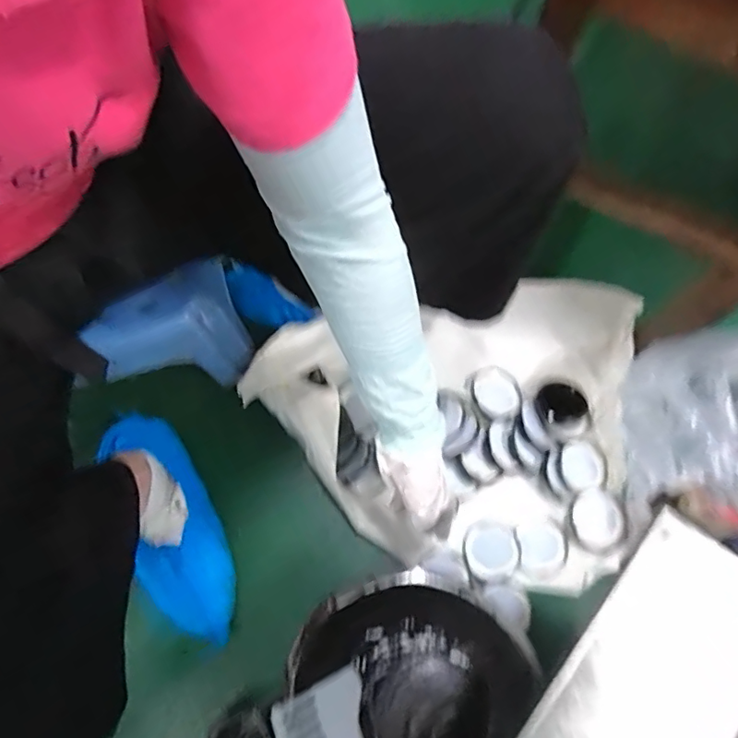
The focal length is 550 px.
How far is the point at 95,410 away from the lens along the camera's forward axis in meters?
0.638

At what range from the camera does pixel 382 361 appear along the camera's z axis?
39.3 centimetres

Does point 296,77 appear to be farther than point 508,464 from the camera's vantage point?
No

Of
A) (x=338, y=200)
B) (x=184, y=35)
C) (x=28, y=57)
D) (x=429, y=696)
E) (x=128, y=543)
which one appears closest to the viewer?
(x=28, y=57)

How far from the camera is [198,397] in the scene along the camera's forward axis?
0.711 m

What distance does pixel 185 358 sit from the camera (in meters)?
0.603

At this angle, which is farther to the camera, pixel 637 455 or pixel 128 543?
pixel 637 455

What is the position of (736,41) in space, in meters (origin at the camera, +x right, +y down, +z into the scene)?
(0.215, -0.192, 0.327)

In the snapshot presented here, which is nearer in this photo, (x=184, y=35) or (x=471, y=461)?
(x=184, y=35)

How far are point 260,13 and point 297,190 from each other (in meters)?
0.104

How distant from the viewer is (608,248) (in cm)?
90.0

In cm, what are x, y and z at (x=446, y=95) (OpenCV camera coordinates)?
(5.8, -20.6, 41.9)

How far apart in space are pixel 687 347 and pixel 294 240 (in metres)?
0.488

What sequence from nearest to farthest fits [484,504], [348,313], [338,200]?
1. [338,200]
2. [348,313]
3. [484,504]

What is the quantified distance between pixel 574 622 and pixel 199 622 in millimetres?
415

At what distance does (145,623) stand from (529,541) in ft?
1.486

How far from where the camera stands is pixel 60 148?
0.236 m

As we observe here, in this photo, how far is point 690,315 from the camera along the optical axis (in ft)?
1.984

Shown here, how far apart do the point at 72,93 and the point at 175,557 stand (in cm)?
46.9

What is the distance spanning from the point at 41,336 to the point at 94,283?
0.188 ft

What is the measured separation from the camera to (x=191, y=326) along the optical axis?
564 mm

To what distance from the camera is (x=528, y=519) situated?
655 millimetres

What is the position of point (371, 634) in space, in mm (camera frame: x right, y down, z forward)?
(2, 294, 597)
